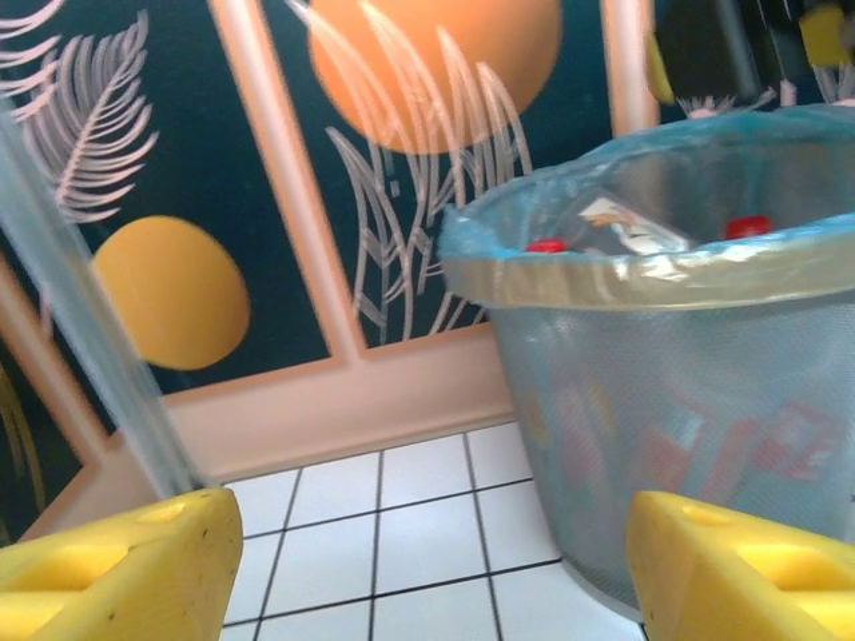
1. What is the fingertip distance to the light-blue bag at (601, 200) (cm)? No need to be exact. Just the number.
36
